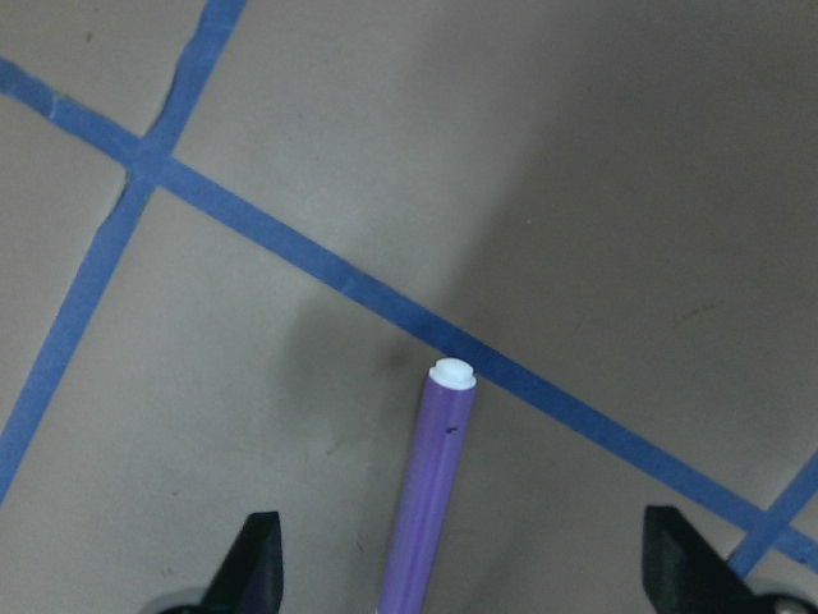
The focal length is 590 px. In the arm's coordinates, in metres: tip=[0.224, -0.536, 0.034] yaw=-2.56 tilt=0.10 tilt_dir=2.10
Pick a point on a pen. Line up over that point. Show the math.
Pen: pixel (428, 498)
Where the gripper would land: (452, 466)
Gap right in the image ≈ -0.008 m
Gap up in the image ≈ -0.013 m
Image right, in the arm's axes = (cos(yaw), sin(yaw)) = (cos(-2.56), sin(-2.56)) = (-0.836, -0.549)
Image up, in the arm's axes = (-sin(yaw), cos(yaw)) = (0.549, -0.836)
Move = gap right × image right + gap up × image up = -0.008 × (-0.836, -0.549) + (-0.013) × (0.549, -0.836) = (0.000, 0.015) m
Goal = tip + move = (0.224, -0.536) + (0.000, 0.015) = (0.224, -0.521) m
Length of the move = √(0.000² + 0.015²) = 0.015 m
Already lined up (within 0.02 m)? 0.015 < 0.02, so yes
